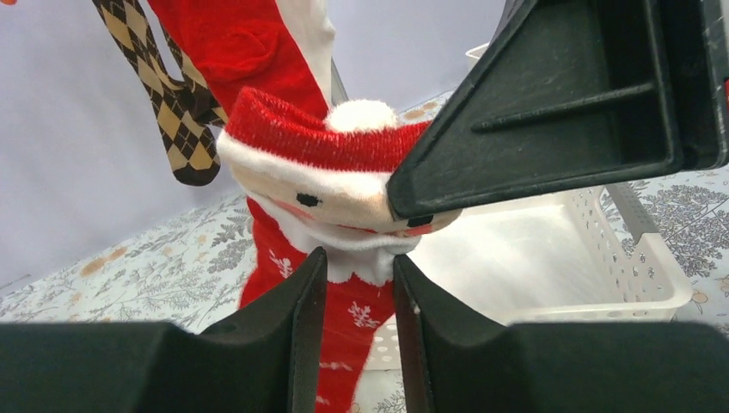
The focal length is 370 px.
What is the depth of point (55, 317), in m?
0.514
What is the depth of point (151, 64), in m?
0.436
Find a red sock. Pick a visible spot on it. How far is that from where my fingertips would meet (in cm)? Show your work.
Where the fingertips would meet: at (360, 257), depth ≈ 14.9 cm
Red sock: at (231, 34), depth ≈ 26.6 cm
Forward = object depth − fingertip depth = 26.6 − 14.9 = 11.7 cm
Right of the fingertips ≈ -9.5 cm
Down from the fingertips ≈ -14.6 cm
Distance = √(forward² + right² + down²) = √(11.7² + (-9.5)² + (-14.6)²) = 21.0 cm
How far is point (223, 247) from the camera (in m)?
0.540
